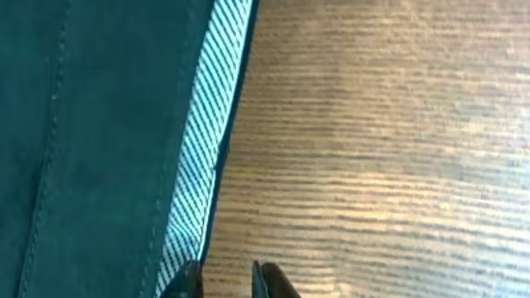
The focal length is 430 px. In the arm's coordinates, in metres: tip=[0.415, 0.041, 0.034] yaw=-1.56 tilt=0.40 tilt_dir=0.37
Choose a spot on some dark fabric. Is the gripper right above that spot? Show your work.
Dark fabric: pixel (0, 224)
Going straight down, the gripper lands at: (258, 224)
Error right in the image ≈ -0.063 m
Error up in the image ≈ 0.008 m
Image right, in the arm's axes = (cos(yaw), sin(yaw)) = (cos(-1.56), sin(-1.56)) = (0.011, -1.000)
Image up, in the arm's axes = (-sin(yaw), cos(yaw)) = (1.000, 0.011)
Move = error right × image right + error up × image up = -0.063 × (0.011, -1.000) + 0.008 × (1.000, 0.011) = (0.007, 0.063) m
Target = tip + move = (0.415, 0.041) + (0.007, 0.063) = (0.422, 0.104) m
Distance to move = √(0.007² + 0.063²) = 0.063 m
Lined up (within 0.02 m)? 0.063 ≥ 0.02, so no
